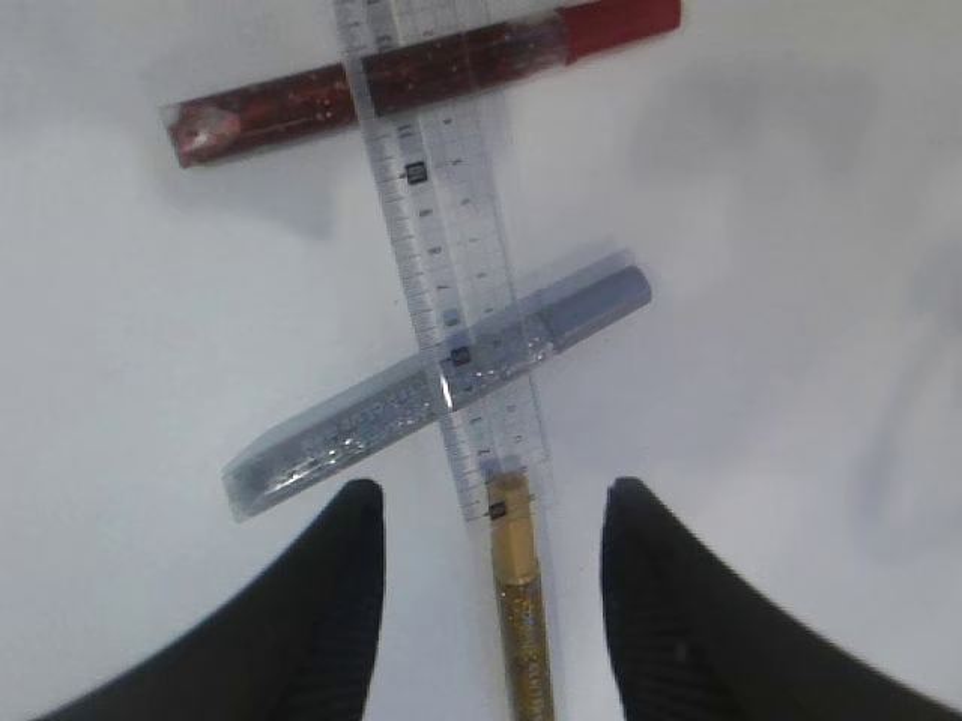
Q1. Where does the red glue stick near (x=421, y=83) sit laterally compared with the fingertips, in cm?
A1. left: 1.7 centimeters

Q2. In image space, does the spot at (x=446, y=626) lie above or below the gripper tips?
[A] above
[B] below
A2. B

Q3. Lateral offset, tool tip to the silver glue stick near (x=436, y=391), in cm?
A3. left: 1.5 centimeters

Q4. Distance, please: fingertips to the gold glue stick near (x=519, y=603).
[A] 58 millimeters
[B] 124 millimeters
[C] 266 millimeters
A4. B

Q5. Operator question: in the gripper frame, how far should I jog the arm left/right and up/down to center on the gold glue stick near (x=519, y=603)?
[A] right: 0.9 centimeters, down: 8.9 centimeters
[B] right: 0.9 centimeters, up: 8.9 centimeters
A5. A

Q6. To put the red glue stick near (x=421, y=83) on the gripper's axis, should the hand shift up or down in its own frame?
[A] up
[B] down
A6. A

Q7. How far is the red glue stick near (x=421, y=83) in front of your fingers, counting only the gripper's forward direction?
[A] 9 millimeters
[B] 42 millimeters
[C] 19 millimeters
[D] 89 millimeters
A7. D

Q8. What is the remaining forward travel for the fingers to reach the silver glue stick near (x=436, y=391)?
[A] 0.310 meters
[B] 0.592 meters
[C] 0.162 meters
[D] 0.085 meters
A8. D

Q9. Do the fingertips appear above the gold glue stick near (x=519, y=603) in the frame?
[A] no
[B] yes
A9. B

